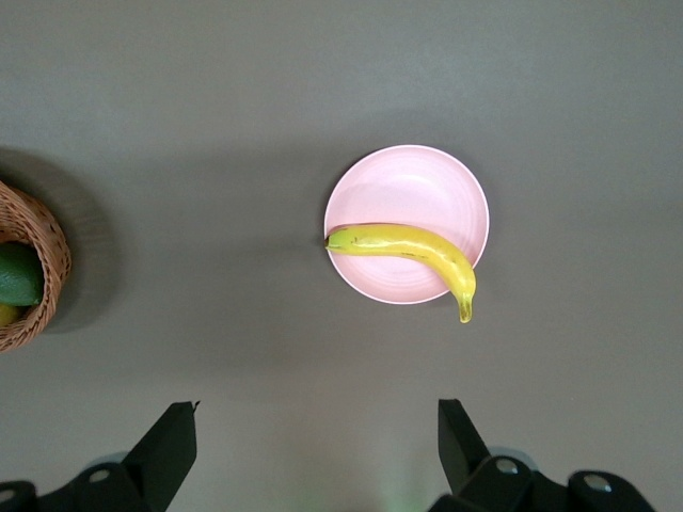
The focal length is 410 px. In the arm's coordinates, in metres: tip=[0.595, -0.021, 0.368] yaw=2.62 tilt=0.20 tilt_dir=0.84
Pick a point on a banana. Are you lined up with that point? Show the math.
Banana: at (411, 242)
Going straight down, the gripper lands at: (343, 217)
Offset right in the picture ≈ 0.080 m
Offset up in the picture ≈ -0.024 m
Picture right, in the arm's axes = (cos(yaw), sin(yaw)) = (cos(2.62), sin(2.62)) = (-0.867, 0.498)
Picture up, in the arm's axes = (-sin(yaw), cos(yaw)) = (-0.498, -0.867)
Move = offset right * picture right + offset up * picture up = 0.080 * (-0.867, 0.498) + (-0.024) * (-0.498, -0.867) = (-0.057, 0.061) m
Goal = tip + move = (0.595, -0.021) + (-0.057, 0.061) = (0.538, 0.040) m
Length of the move = sqrt((-0.057)^2 + 0.061^2) = 0.083 m
Lined up (within 0.02 m)? 0.083 >= 0.02, so no
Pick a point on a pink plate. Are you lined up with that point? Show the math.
Pink plate: at (416, 186)
Going straight down, the gripper lands at: (343, 217)
Offset right in the picture ≈ 0.088 m
Offset up in the picture ≈ 0.037 m
Picture right, in the arm's axes = (cos(yaw), sin(yaw)) = (cos(2.62), sin(2.62)) = (-0.867, 0.498)
Picture up, in the arm's axes = (-sin(yaw), cos(yaw)) = (-0.498, -0.867)
Move = offset right * picture right + offset up * picture up = 0.088 * (-0.867, 0.498) + 0.037 * (-0.498, -0.867) = (-0.095, 0.012) m
Goal = tip + move = (0.595, -0.021) + (-0.095, 0.012) = (0.500, -0.009) m
Length of the move = sqrt((-0.095)^2 + 0.012^2) = 0.096 m
Lined up (within 0.02 m)? 0.096 >= 0.02, so no
